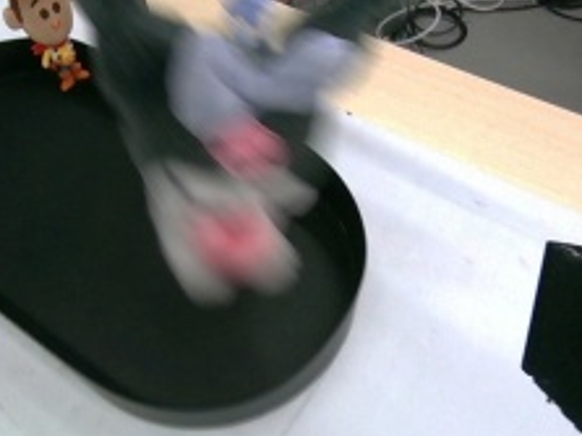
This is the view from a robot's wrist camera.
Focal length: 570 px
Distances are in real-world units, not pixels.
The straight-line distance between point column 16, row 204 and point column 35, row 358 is 3.8 in.
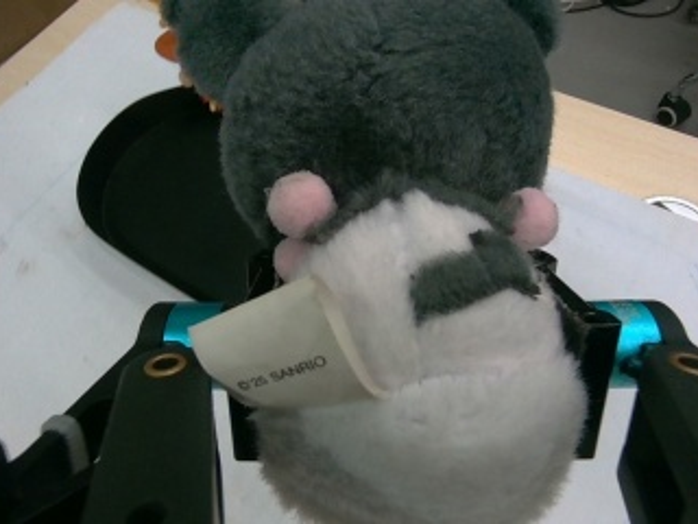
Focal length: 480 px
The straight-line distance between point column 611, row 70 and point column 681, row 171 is 40.1 in.
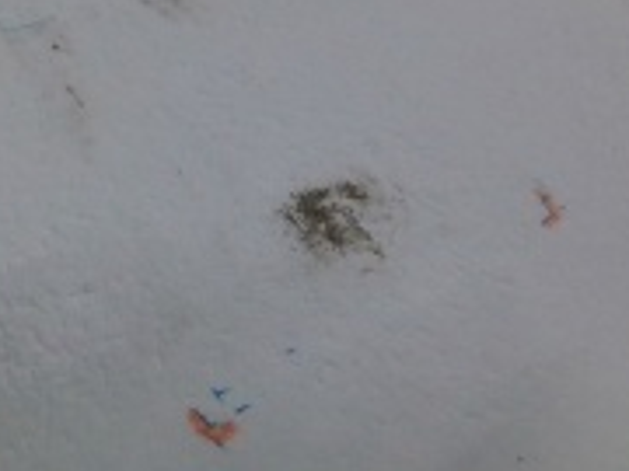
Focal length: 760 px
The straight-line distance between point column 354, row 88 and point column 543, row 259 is 2.4 in.
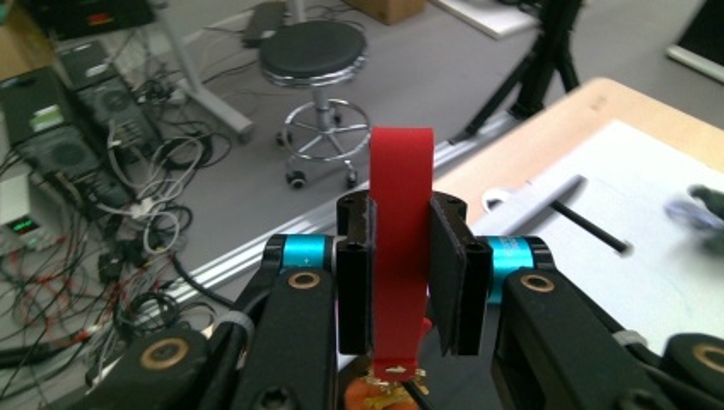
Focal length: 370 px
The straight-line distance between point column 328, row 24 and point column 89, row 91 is 32.2 in.
